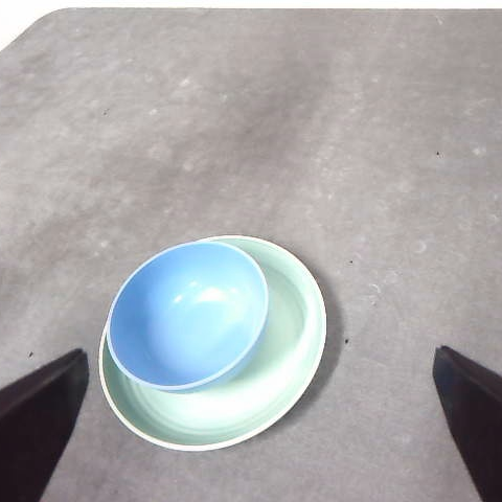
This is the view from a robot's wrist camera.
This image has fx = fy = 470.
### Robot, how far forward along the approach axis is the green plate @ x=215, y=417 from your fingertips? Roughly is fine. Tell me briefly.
Roughly 8 inches.

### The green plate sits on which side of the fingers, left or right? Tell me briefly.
Looks like left.

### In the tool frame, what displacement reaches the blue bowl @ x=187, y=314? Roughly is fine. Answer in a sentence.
You'd move 3 inches left, 6 inches down and 11 inches forward.

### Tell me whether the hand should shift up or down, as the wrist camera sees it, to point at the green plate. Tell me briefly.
Down, in its own frame.

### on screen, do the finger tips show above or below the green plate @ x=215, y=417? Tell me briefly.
In the photo, the finger tips are above the green plate @ x=215, y=417.

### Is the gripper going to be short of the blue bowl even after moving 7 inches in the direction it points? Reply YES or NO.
YES

